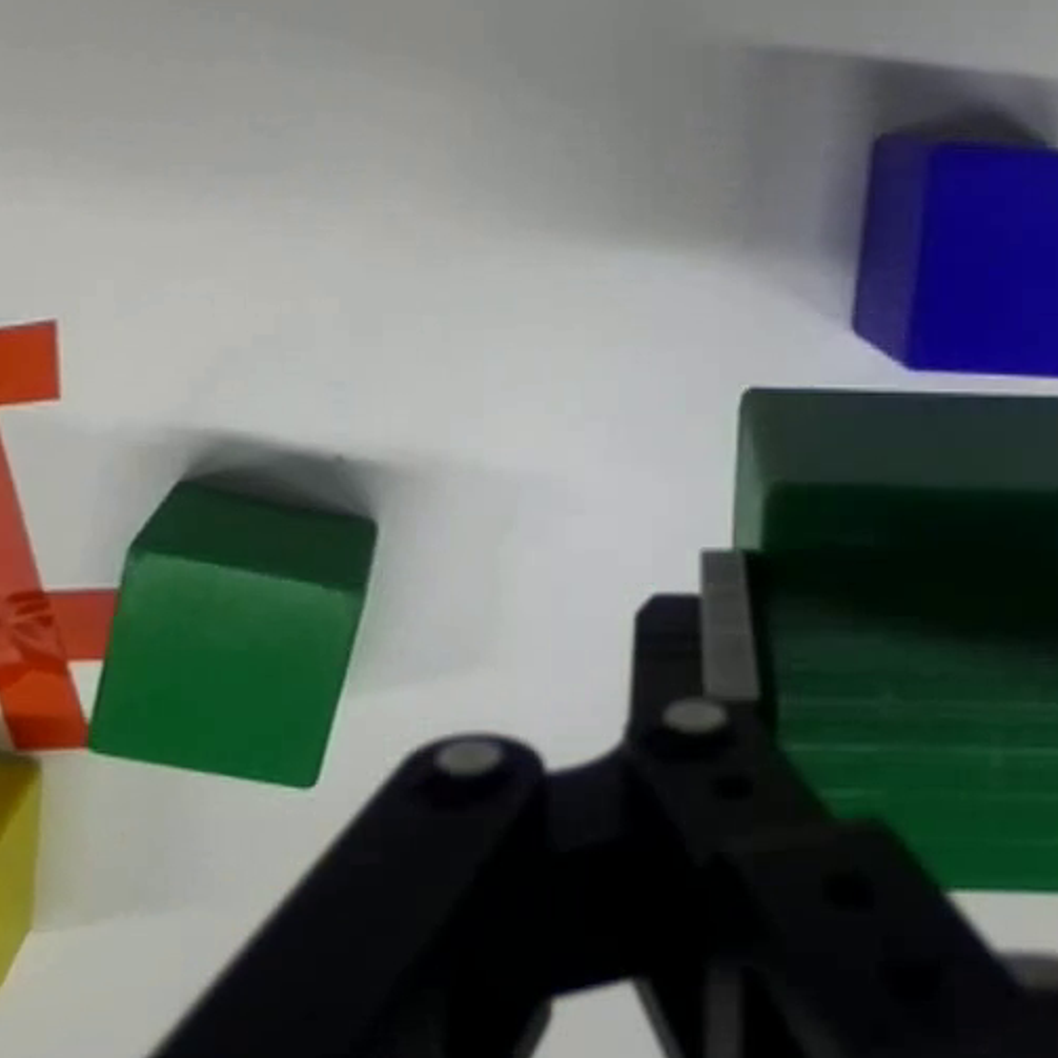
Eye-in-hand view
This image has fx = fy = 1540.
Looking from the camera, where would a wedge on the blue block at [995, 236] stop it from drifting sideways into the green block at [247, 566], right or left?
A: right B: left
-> B
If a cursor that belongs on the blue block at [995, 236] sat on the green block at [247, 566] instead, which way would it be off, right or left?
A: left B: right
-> A
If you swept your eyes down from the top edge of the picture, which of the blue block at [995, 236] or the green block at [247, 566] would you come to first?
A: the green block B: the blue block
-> B
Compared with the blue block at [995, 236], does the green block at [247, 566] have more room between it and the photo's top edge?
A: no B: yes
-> B
